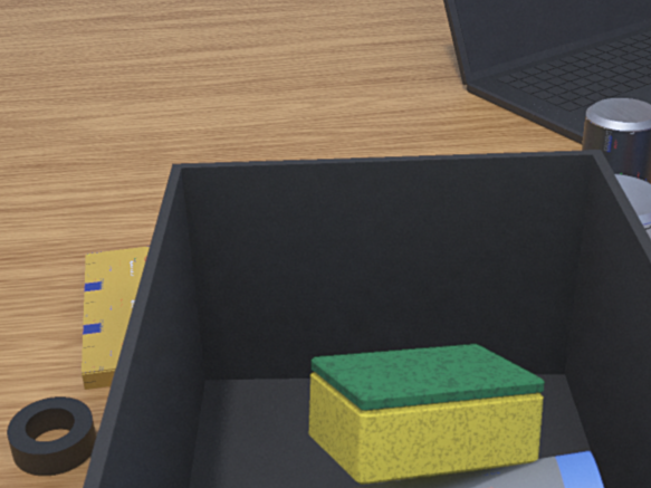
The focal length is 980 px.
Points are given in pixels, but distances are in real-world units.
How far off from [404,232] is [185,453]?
193 mm

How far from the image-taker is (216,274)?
64.1 cm

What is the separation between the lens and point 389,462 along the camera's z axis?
0.411m

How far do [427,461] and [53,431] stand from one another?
32.4 centimetres

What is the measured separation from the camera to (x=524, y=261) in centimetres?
63.8

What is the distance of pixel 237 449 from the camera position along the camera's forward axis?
62.7 centimetres

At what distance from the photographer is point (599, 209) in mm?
588

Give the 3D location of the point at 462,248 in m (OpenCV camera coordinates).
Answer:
(0.087, 0.003, 0.632)

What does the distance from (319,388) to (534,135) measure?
0.637 meters

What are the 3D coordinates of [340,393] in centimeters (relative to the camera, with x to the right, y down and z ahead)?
(0.6, 6.4, 42.4)

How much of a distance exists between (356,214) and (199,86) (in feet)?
1.938

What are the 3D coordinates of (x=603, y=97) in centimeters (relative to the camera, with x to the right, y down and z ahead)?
(29.2, -15.4, 105.9)

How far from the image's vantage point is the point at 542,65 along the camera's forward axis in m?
1.143

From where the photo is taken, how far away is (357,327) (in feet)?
2.180

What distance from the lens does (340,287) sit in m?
0.647

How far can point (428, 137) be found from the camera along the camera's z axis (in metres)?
1.019
